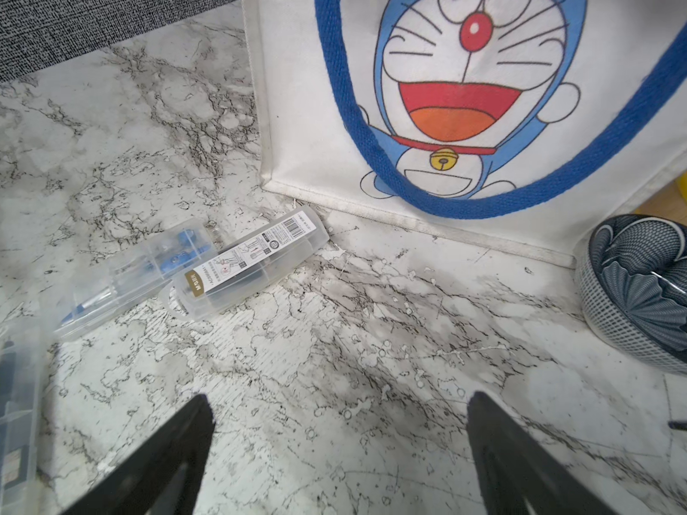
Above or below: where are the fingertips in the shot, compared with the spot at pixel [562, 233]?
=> Below.
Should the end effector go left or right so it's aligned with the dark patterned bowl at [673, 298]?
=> Right.
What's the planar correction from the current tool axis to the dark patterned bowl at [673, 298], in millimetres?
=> Right: 262 mm; down: 46 mm.
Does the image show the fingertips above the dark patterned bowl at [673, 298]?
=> No.
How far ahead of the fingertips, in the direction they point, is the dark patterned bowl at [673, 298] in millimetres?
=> About 127 mm.
